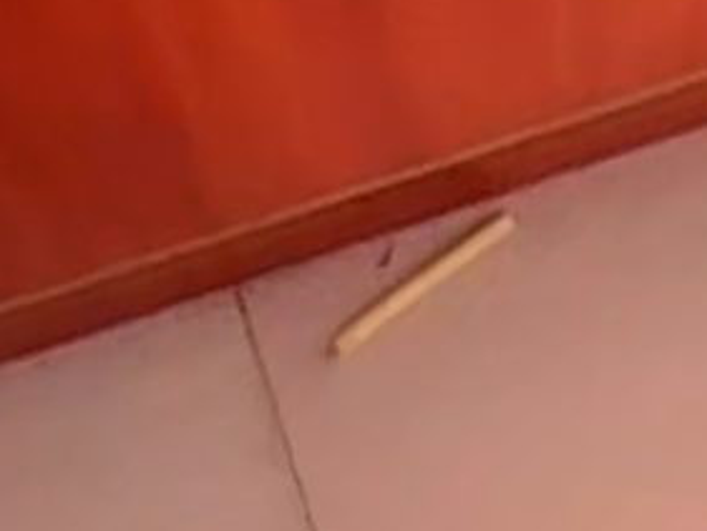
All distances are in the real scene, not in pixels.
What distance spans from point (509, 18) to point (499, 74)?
2.7cm

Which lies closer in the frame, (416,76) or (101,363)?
(416,76)

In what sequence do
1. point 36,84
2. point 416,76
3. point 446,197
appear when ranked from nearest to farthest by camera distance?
point 36,84
point 416,76
point 446,197

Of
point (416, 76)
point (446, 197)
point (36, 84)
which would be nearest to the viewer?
point (36, 84)

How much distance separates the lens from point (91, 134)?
1.496 ft

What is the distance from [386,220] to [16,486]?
16.9 cm

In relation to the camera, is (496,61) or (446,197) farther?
(446,197)

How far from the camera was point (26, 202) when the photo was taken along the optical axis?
0.481m

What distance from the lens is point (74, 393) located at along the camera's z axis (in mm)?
664

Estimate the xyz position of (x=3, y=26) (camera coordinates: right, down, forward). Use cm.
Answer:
(-7.9, -5.4, 40.6)

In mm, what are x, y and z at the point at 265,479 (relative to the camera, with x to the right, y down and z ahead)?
(-32, 78, 648)

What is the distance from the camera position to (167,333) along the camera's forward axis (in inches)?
26.21

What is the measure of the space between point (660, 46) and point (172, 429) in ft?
0.806

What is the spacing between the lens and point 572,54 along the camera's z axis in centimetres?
49.5

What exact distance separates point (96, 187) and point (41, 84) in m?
0.056

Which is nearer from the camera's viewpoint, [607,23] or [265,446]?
[607,23]

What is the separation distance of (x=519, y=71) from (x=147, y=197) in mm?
109

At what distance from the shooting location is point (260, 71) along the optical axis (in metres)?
0.448

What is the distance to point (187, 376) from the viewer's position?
66.2cm

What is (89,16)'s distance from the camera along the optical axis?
0.411 m

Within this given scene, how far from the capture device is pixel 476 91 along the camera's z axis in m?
0.497

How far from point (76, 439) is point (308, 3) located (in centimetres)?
27.8

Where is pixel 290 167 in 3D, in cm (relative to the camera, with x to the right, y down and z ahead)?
(-1.7, -2.7, 49.7)
